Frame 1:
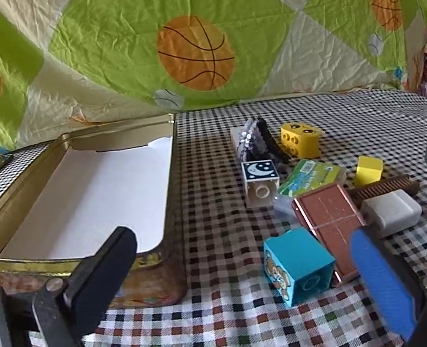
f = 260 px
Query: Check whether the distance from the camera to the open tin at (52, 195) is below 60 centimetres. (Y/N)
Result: Y
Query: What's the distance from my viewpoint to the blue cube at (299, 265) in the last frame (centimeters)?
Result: 13.8 centimetres
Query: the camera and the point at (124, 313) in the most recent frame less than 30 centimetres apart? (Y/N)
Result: Y
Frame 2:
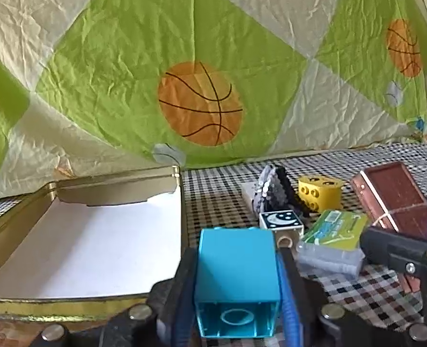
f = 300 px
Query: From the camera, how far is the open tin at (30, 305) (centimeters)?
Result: 11.3 centimetres
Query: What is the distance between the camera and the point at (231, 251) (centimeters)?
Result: 11.3 centimetres
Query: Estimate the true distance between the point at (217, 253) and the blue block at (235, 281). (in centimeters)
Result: 1.5 centimetres
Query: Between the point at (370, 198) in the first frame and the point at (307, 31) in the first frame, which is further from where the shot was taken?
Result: the point at (307, 31) in the first frame
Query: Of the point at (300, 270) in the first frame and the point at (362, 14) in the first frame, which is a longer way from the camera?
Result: the point at (362, 14) in the first frame
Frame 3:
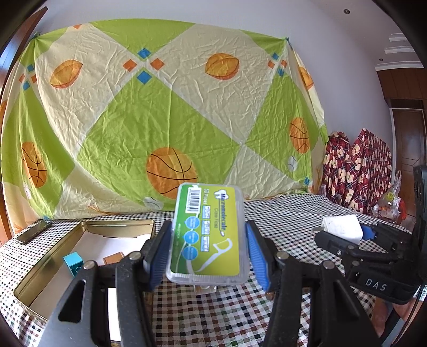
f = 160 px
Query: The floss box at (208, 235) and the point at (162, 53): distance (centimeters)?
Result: 56.1 centimetres
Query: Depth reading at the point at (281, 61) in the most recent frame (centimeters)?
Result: 53.9 centimetres
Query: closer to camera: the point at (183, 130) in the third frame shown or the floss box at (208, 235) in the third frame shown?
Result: the floss box at (208, 235) in the third frame shown
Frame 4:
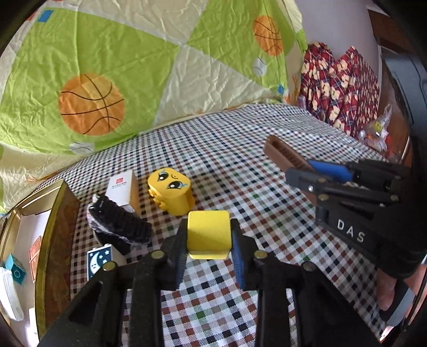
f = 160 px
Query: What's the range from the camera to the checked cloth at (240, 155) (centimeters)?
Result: 26.5 centimetres
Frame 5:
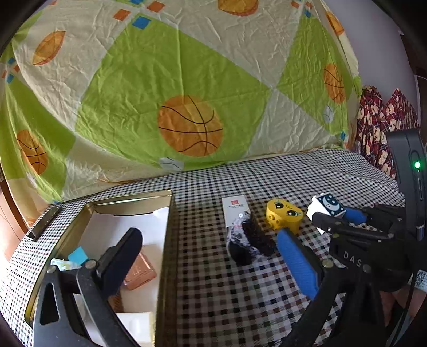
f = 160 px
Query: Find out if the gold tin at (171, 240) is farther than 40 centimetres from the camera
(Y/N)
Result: N
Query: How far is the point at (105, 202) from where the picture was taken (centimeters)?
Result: 27.9 centimetres
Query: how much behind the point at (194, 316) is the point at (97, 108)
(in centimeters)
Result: 16.4 centimetres
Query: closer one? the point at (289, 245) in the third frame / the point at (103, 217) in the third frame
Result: the point at (289, 245) in the third frame
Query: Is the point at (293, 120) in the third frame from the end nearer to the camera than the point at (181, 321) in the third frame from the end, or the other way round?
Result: the point at (181, 321) in the third frame from the end
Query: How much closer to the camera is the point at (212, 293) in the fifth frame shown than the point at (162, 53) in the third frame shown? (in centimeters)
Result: 24.0 centimetres
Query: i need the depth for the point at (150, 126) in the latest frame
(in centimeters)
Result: 34.7 centimetres
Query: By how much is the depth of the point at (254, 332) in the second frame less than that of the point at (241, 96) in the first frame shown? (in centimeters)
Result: 43.0 centimetres
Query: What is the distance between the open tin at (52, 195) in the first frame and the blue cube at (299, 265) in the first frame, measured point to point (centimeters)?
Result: 29.2 centimetres
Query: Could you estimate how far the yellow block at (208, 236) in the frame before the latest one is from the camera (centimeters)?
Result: 10.1 centimetres
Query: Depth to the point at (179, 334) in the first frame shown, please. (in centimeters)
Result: 13.7 centimetres
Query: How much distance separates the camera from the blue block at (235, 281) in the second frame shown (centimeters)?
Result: 10.0 centimetres
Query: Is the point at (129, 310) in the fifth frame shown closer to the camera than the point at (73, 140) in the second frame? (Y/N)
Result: Y
